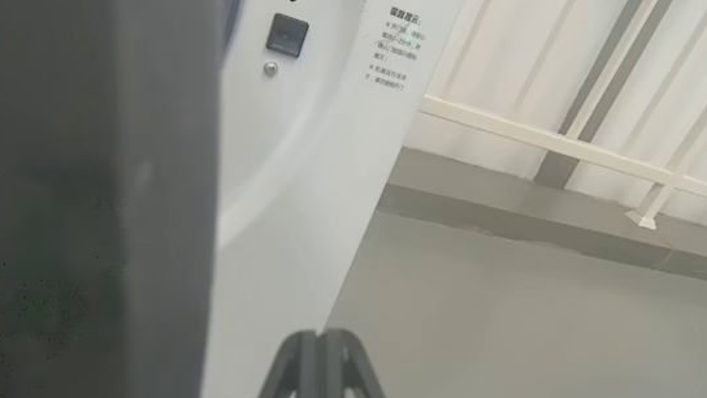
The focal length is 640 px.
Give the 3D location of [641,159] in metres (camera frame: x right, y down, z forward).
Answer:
(0.706, -0.094, 1.596)

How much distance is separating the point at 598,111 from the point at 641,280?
43.5cm

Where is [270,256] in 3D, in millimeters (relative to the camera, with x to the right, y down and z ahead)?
(-58, 42, 449)

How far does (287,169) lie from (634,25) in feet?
3.968

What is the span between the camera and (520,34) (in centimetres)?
143.4

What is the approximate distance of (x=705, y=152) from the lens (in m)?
1.586

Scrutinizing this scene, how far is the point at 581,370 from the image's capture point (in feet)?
3.644

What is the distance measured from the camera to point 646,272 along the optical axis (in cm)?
166.3

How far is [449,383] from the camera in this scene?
93.7 centimetres

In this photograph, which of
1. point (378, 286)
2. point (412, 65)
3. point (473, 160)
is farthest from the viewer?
point (473, 160)

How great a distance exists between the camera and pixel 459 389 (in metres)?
0.930

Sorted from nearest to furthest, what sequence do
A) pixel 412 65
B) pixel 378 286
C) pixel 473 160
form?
1. pixel 412 65
2. pixel 378 286
3. pixel 473 160

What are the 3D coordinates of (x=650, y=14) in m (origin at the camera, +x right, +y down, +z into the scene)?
(0.624, -0.384, 1.379)

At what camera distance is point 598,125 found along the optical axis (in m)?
1.546

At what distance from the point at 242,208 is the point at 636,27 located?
4.042 ft

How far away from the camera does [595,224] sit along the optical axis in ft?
5.313

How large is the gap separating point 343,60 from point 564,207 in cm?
136.8

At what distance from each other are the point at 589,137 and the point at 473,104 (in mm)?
307

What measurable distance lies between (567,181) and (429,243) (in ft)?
2.004

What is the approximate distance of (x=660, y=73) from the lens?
4.819 ft

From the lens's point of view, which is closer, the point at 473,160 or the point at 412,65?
the point at 412,65

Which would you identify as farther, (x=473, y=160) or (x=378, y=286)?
(x=473, y=160)
